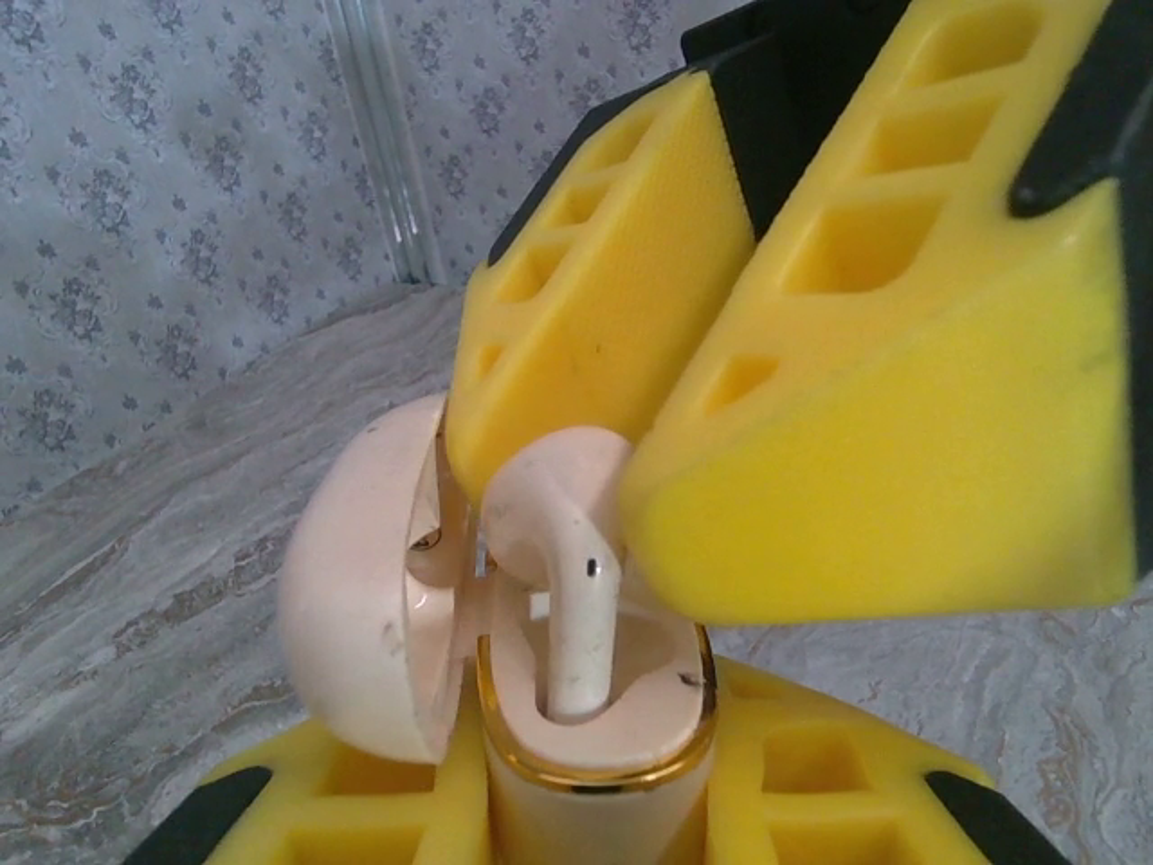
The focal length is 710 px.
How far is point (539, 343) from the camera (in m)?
0.08
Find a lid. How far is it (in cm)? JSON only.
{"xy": [379, 559], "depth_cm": 6.1}
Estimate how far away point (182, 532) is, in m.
0.44
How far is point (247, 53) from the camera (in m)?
0.64
